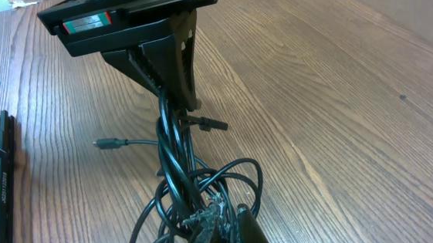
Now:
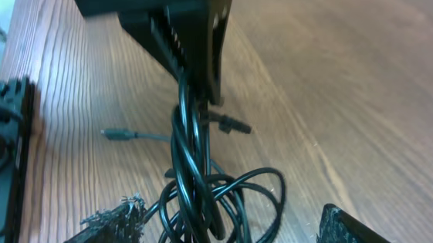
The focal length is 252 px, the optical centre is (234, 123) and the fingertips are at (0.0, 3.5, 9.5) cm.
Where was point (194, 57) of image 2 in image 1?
[168, 77]
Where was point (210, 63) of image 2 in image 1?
[183, 79]
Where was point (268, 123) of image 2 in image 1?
[247, 130]
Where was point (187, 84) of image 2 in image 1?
[166, 98]
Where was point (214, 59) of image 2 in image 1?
[186, 74]
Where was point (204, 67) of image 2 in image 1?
[178, 83]
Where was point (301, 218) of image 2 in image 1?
[285, 216]
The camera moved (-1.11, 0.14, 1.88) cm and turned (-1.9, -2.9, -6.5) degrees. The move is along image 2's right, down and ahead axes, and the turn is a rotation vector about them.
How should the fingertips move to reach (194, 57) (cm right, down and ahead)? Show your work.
In image 1: (168, 77)
Lens distortion: small
Corrected for the turn = (168, 77) rotated by (1.9, 2.9, 6.5) degrees = (187, 62)
Shift in x = 187 - 194 = -7 px, too small to triangulate
Estimated depth ≈ 14.2 cm
Right of the camera = (x - centre x) * depth / focal length = (194 - 234) * 14.2 / 252 = -2.3 cm
Down from the camera = (y - centre y) * depth / focal length = (57 - 123) * 14.2 / 252 = -3.7 cm
Offset = (right, down, depth) - fingertips = (-2.3, -3.7, 14.2) - (0.0, 3.5, 9.5) = (-2.3, -7.2, 4.7) cm
Is that point where the fingertips would close? no
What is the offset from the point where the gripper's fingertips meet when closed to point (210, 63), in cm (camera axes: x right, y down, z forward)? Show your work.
In image 1: (183, 79)
Lens distortion: small
Corrected for the turn = (183, 79) rotated by (1.9, 2.9, 6.5) degrees = (202, 66)
Shift in x = 202 - 210 = -8 px, too small to triangulate
Estimated depth ≈ 14.8 cm
Right of the camera = (x - centre x) * depth / focal length = (210 - 234) * 14.8 / 252 = -1.4 cm
Down from the camera = (y - centre y) * depth / focal length = (63 - 123) * 14.8 / 252 = -3.5 cm
Offset = (right, down, depth) - fingertips = (-1.4, -3.5, 14.8) - (0.0, 3.5, 9.5) = (-1.4, -7.0, 5.3) cm
Is that point where the fingertips would close? no
